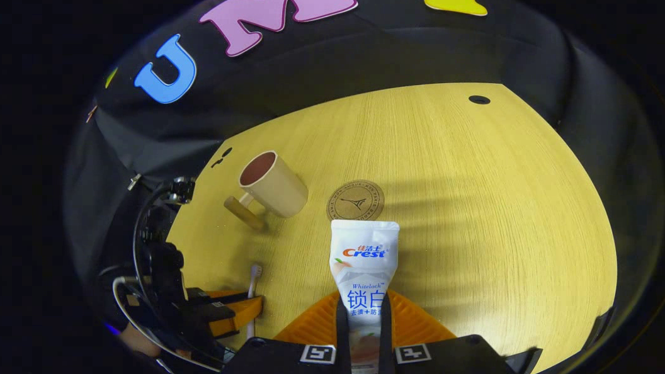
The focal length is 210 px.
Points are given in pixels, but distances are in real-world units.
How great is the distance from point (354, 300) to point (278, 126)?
0.66m

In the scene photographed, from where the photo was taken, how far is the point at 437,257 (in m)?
0.20

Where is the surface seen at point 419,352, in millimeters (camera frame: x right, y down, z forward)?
(32, 74, 48)

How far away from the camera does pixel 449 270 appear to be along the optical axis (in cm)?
17.9

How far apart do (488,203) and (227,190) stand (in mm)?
591

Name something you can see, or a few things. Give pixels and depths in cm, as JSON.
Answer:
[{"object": "round desktop", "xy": [487, 225], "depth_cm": 19.0}, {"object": "coaster", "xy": [356, 201], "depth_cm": 30.2}, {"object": "white toothpaste tube", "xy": [364, 264], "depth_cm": 12.5}, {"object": "cup", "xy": [272, 184], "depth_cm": 28.8}, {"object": "toothbrush", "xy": [253, 282], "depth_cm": 27.0}]

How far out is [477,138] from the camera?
11.32 inches

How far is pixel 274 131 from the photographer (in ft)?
2.09

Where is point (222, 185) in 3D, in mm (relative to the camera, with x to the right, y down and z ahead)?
(-338, -13, 559)

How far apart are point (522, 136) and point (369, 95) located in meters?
0.44

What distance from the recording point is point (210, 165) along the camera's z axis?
0.73 metres

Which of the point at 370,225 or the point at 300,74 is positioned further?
the point at 300,74

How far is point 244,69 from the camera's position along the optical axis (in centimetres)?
47.4

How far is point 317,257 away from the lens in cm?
26.5

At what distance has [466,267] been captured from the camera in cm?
17.2

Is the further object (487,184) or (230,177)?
(230,177)

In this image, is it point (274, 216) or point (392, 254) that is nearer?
point (392, 254)

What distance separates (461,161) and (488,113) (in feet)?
0.65
